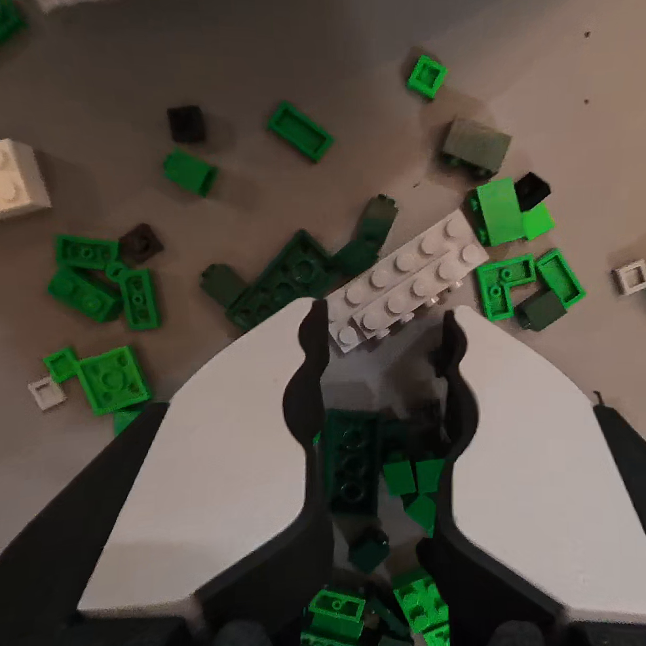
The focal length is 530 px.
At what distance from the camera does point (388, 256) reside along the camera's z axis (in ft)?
0.469

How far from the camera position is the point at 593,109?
137mm

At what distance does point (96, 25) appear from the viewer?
0.148 metres

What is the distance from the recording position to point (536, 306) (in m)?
0.137

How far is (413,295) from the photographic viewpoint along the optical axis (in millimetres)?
143

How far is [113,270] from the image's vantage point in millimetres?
150

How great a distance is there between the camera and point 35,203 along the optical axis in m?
0.147

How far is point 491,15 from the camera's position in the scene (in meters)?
0.137

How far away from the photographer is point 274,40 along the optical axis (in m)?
0.144

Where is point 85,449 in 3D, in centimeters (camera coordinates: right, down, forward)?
(-6.8, 3.8, 16.3)
